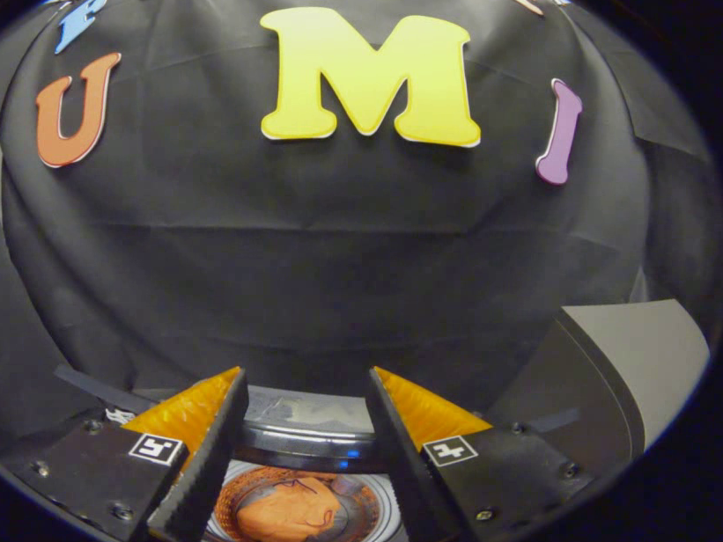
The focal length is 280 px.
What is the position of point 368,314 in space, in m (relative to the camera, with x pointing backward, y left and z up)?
(-0.612, -0.017, -0.108)

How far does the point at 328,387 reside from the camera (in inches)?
29.43

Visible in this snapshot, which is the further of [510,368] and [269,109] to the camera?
[510,368]

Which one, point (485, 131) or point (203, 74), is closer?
point (203, 74)

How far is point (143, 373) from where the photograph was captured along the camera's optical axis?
0.695 m

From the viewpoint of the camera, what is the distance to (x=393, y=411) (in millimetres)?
107

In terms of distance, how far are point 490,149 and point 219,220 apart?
53.0 cm

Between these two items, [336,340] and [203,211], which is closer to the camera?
[203,211]

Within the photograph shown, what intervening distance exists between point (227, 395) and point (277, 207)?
414 millimetres

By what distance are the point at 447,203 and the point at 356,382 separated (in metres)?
0.580

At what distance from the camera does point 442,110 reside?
15.21 inches

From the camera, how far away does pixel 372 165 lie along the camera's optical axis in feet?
1.454

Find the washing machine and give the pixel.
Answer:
[306, 435]

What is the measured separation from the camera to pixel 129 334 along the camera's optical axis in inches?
23.60

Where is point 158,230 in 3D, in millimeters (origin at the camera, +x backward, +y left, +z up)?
(-455, 401, 93)

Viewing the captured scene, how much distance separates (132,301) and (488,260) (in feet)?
2.821

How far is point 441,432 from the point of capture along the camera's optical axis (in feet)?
0.286

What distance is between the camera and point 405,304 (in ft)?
1.998
